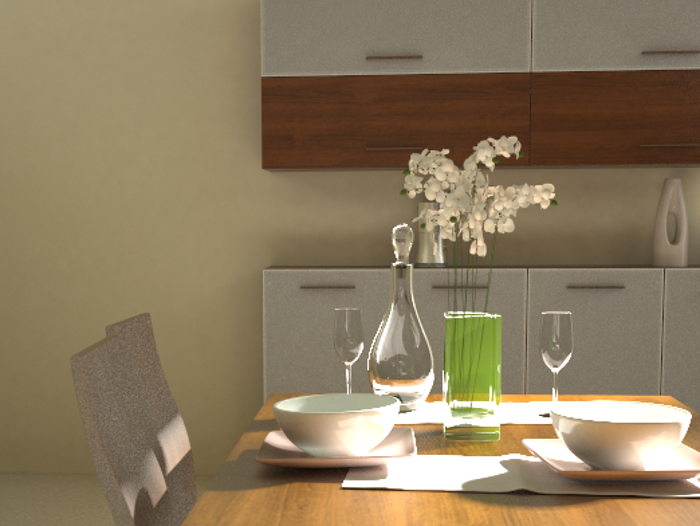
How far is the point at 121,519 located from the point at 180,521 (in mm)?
706

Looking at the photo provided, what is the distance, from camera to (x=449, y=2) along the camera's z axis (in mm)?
5212

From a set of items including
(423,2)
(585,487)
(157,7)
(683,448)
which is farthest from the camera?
(157,7)

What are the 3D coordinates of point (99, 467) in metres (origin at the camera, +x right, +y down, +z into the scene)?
(-0.40, 0.33, 1.89)

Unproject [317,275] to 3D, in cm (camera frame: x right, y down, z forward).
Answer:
(-15, 6, 527)

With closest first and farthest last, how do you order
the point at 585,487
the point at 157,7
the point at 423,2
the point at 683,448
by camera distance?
1. the point at 585,487
2. the point at 683,448
3. the point at 423,2
4. the point at 157,7

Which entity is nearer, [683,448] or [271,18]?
[683,448]

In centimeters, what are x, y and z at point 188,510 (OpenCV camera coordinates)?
(-37, 57, 268)

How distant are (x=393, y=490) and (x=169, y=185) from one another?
3.87 m

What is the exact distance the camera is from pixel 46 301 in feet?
18.6

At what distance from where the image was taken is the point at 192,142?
221 inches

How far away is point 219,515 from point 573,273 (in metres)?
3.68

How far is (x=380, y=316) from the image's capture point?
17.3 ft

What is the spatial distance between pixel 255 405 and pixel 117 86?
1.64m

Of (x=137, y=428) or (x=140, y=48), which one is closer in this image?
(x=137, y=428)

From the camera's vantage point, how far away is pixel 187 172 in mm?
5616

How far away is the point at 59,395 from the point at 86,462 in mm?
353

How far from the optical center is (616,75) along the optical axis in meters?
5.20

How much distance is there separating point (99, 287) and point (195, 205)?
1.99 feet

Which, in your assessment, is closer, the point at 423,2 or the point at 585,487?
the point at 585,487

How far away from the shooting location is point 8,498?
17.0 feet

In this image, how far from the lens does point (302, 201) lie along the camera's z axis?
5.60 metres

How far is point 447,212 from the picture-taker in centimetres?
231
